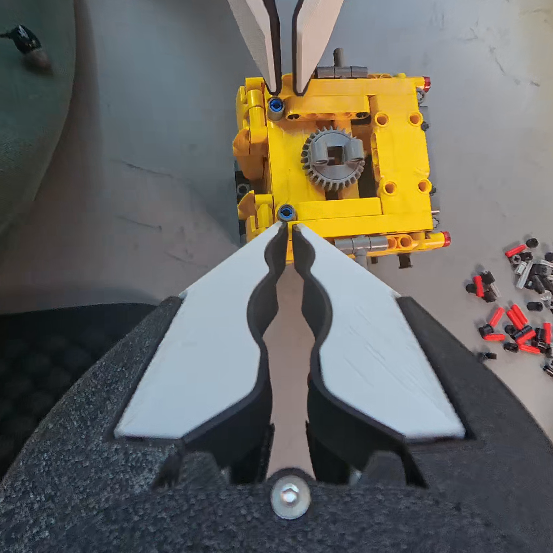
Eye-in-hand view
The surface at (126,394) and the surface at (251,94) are 14.5 cm apart.
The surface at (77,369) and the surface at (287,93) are 19.8 cm apart.
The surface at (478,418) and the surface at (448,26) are 32.6 cm apart.
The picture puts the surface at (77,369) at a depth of 22.7 cm.
